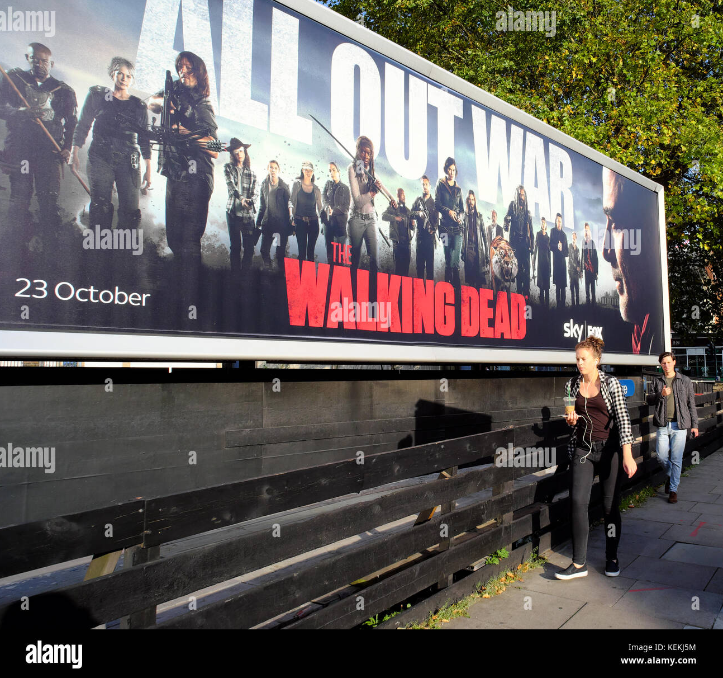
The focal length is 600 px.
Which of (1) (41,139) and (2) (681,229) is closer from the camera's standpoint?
(1) (41,139)

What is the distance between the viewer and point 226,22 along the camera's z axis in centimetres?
452

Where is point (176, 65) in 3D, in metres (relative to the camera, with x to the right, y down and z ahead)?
(-1.29, -1.91, 4.18)

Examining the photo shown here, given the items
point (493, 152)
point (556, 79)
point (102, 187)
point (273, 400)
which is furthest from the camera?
point (556, 79)

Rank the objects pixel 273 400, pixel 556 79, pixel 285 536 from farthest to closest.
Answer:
pixel 556 79, pixel 273 400, pixel 285 536

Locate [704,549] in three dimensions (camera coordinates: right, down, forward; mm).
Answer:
(3420, 2095, 5964)

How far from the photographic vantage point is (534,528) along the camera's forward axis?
5.61m

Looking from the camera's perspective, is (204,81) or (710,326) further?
(710,326)

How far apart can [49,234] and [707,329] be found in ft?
87.5

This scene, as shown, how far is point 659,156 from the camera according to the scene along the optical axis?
1752 centimetres

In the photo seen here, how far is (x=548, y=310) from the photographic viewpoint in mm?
7772

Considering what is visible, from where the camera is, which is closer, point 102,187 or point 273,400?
point 102,187

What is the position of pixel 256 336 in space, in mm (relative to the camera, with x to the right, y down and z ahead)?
(-806, -20, 4605)

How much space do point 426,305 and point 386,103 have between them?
198 cm

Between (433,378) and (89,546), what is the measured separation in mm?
4725

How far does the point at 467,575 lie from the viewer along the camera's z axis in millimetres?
4821

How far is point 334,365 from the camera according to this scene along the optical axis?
18.4ft

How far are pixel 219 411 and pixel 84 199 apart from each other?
1835mm

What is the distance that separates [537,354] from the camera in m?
7.49

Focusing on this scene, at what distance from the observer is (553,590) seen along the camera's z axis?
15.7 feet

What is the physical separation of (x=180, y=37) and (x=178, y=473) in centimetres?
310

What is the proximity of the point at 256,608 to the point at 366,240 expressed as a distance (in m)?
3.36

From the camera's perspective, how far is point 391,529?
22.1 feet
